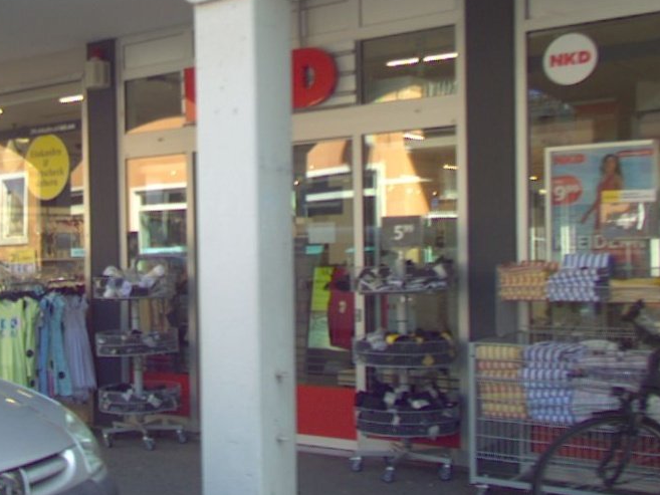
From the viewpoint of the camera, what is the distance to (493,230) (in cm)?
680

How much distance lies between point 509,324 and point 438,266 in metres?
0.61

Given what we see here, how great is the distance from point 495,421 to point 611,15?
98.6 inches

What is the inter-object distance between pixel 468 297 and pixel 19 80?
4.52 meters

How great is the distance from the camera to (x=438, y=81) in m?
7.80

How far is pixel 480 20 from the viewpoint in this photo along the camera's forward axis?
6942 mm

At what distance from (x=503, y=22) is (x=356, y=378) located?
473cm

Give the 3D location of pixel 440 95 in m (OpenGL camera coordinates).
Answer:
(0.69, 0.96, -6.99)

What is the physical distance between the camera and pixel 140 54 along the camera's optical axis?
8269 mm

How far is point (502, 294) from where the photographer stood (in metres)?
6.79

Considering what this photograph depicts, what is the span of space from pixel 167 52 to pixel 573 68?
319 centimetres

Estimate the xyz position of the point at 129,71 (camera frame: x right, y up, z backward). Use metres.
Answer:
(-1.66, 1.43, -8.25)

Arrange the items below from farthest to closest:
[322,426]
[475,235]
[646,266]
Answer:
[322,426]
[475,235]
[646,266]

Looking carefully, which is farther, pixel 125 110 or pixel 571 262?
pixel 125 110

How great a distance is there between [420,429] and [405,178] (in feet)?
52.1

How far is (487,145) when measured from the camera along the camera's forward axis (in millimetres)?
6831

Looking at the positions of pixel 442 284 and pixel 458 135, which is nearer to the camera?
pixel 442 284

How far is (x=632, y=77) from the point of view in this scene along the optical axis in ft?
34.7

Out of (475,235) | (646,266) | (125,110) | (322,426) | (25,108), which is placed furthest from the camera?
(25,108)

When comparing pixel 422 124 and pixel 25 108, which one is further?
pixel 25 108

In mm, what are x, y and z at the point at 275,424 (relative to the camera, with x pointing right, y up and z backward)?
(-415, -1307, -7707)

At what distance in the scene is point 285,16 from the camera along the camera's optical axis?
428 centimetres

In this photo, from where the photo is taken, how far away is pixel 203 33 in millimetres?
4286
